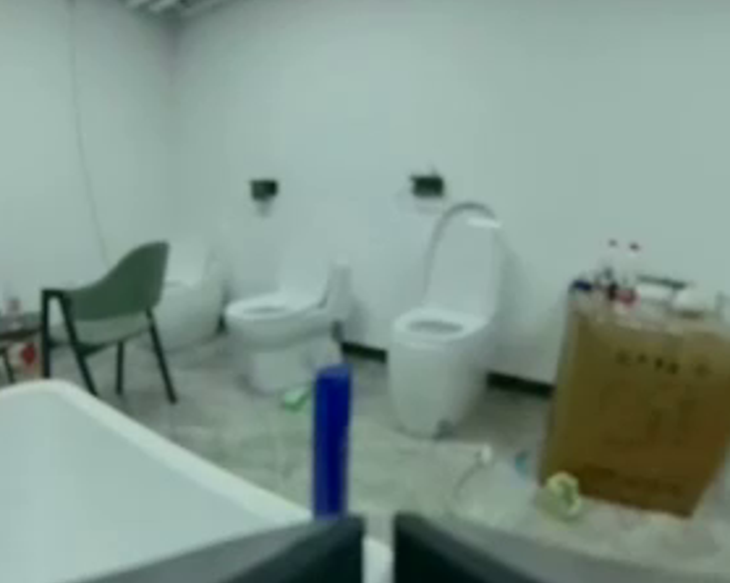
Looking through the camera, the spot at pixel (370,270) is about 228 cm away.
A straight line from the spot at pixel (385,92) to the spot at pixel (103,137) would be 198 cm long.
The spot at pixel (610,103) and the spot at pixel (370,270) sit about 152 cm from each other.
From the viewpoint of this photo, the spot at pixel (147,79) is 263 cm away.
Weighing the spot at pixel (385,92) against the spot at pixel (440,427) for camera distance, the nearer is the spot at pixel (440,427).
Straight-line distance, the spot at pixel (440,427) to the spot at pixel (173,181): 271 cm.
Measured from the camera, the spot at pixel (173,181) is 293 cm away.
